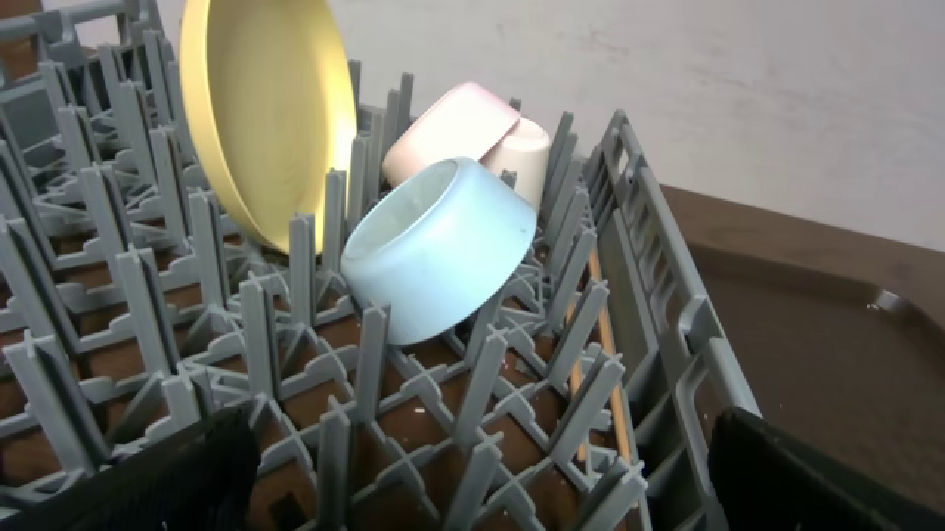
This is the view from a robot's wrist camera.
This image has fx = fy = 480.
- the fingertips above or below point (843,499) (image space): above
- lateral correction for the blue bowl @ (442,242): left
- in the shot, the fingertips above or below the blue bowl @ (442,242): below
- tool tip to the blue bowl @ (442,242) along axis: 135 mm
